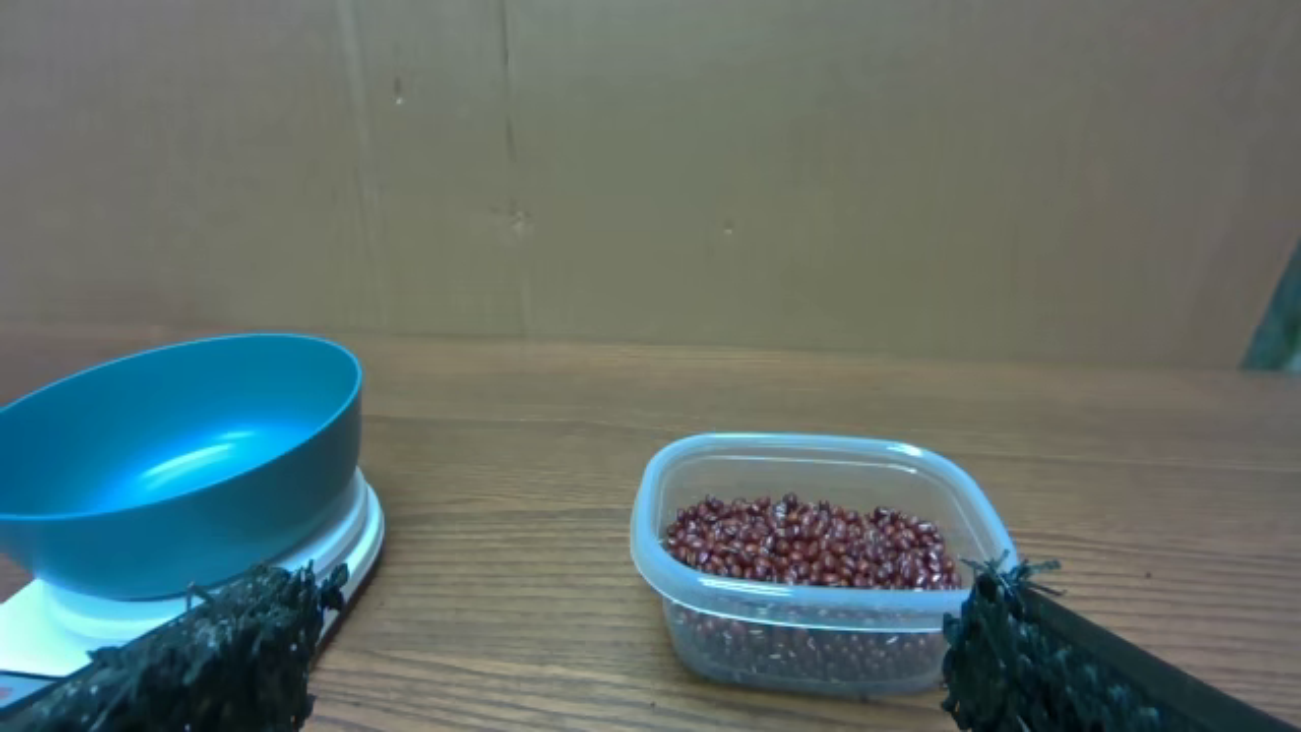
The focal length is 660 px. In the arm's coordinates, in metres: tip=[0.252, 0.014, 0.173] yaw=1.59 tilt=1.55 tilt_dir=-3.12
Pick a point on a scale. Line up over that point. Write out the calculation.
Scale: pixel (350, 550)
Going straight down, the gripper lands: below the picture
Offset right in the picture ≈ -0.152 m
Offset up in the picture ≈ 0.190 m
Picture right, in the arm's axes = (cos(yaw), sin(yaw)) = (cos(1.59), sin(1.59)) = (-0.019, 1.000)
Picture up, in the arm's axes = (-sin(yaw), cos(yaw)) = (-1.000, -0.019)
Move = offset right · picture right + offset up · picture up = -0.152 · (-0.019, 1.000) + 0.190 · (-1.000, -0.019) = (-0.187, -0.156) m
New position = tip + move = (0.252, 0.014) + (-0.187, -0.156) = (0.065, -0.142) m
Length of the move = √((-0.187)² + (-0.156)²) = 0.244 m
Lined up before the move (within 0.02 m)? 0.244 ≥ 0.02, so no
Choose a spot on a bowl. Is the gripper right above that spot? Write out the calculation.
Bowl: pixel (186, 458)
Going straight down, the gripper lands: below the picture
Offset right in the picture ≈ -0.265 m
Offset up in the picture ≈ 0.241 m
Picture right, in the arm's axes = (cos(yaw), sin(yaw)) = (cos(1.59), sin(1.59)) = (-0.019, 1.000)
Picture up, in the arm's axes = (-sin(yaw), cos(yaw)) = (-1.000, -0.019)
Move = offset right · picture right + offset up · picture up = -0.265 · (-0.019, 1.000) + 0.241 · (-1.000, -0.019) = (-0.236, -0.270) m
New position = tip + move = (0.252, 0.014) + (-0.236, -0.270) = (0.016, -0.256) m
Length of the move = √((-0.236)² + (-0.270)²) = 0.359 m
Lined up (within 0.02 m)? 0.359 ≥ 0.02, so no
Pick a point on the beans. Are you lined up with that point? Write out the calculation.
Beans: pixel (812, 543)
Going straight down, the gripper lands: below the picture
Offset right in the picture ≈ 0.078 m
Offset up in the picture ≈ 0.173 m
Picture right, in the arm's axes = (cos(yaw), sin(yaw)) = (cos(1.59), sin(1.59)) = (-0.019, 1.000)
Picture up, in the arm's axes = (-sin(yaw), cos(yaw)) = (-1.000, -0.019)
Move = offset right · picture right + offset up · picture up = 0.078 · (-0.019, 1.000) + 0.173 · (-1.000, -0.019) = (-0.174, 0.075) m
New position = tip + move = (0.252, 0.014) + (-0.174, 0.075) = (0.078, 0.089) m
Length of the move = √((-0.174)² + 0.075²) = 0.189 m
Lined up (within 0.02 m)? 0.189 ≥ 0.02, so no
